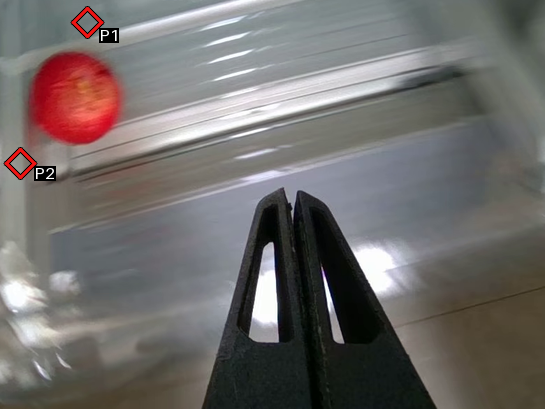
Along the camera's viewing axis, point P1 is 40 centimeters out.
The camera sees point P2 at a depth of 38 centimeters.
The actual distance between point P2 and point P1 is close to 14 centimeters.
